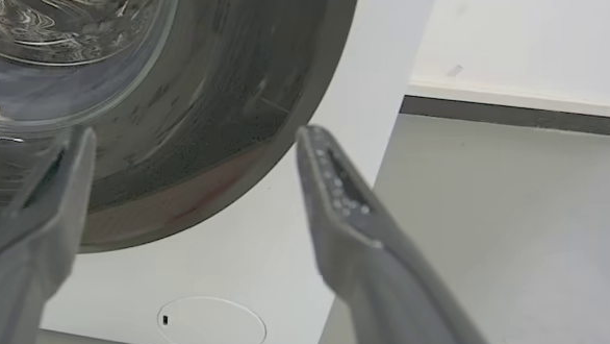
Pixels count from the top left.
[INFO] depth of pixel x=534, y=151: 109.3 cm.
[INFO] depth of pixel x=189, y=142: 33.9 cm.
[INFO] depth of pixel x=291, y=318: 55.2 cm.
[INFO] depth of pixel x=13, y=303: 7.0 cm.
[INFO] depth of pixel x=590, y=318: 80.2 cm.
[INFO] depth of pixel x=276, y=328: 56.4 cm.
